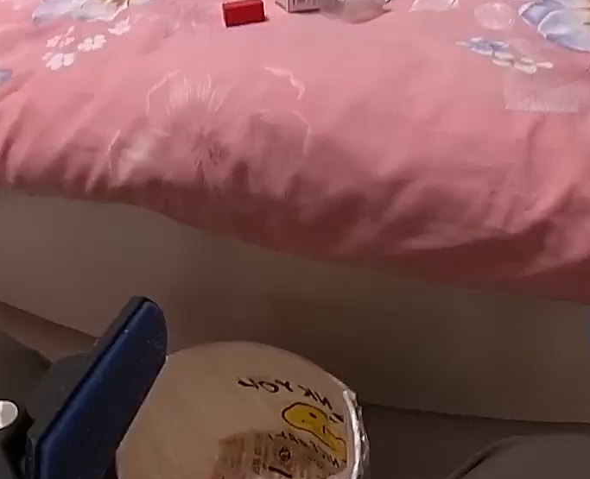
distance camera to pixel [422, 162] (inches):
13.2
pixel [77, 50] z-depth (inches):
18.3
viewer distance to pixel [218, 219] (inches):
15.6
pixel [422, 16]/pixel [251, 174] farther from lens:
pixel [422, 16]
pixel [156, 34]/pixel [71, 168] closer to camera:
pixel [71, 168]
